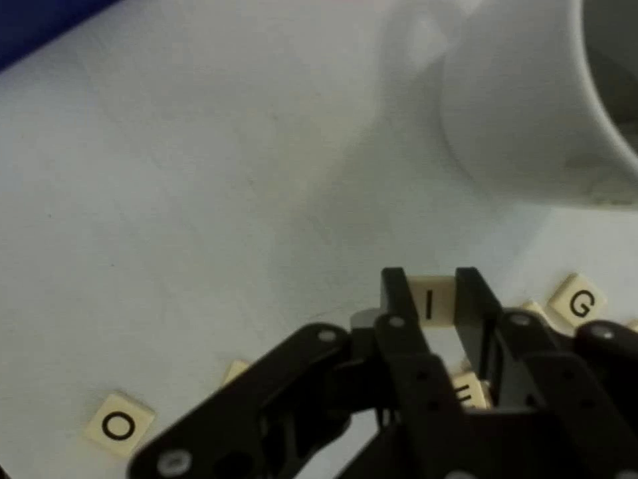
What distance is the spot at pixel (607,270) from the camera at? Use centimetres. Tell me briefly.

Somewhere near 20.3 centimeters.

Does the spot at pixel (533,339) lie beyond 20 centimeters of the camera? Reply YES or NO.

NO.

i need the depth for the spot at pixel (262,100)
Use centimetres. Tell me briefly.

Somewhere near 18.7 centimeters.

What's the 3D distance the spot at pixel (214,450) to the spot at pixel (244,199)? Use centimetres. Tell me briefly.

I'd say 11.5 centimeters.

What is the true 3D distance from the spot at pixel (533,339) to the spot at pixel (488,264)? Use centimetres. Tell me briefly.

Estimated: 8.4 centimeters.

